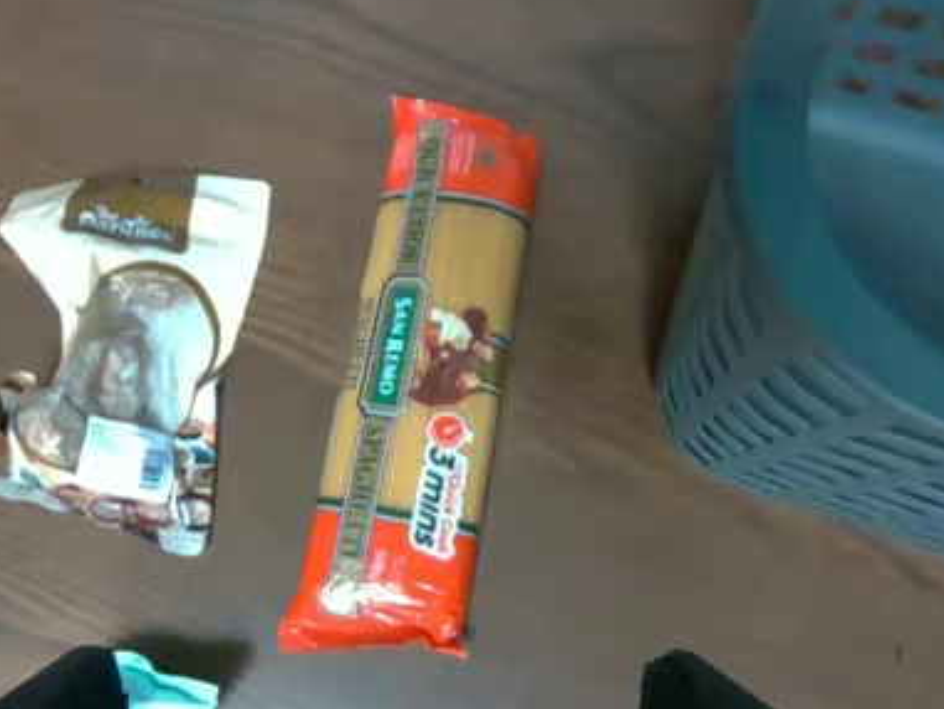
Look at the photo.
Input: Would a person carrying the spaghetti packet seen at (395, 526) over to the teal packet seen at (169, 700) have to move it toward the right or the left side of the photo?
Output: left
Input: Looking at the frame, which way is the spaghetti packet seen at (395, 526) from the teal packet seen at (169, 700), up or down?
Output: up
Input: Advancing 90 mm: do the gripper fingertips stop short of the teal packet seen at (169, 700)? Answer yes or no.
Output: yes
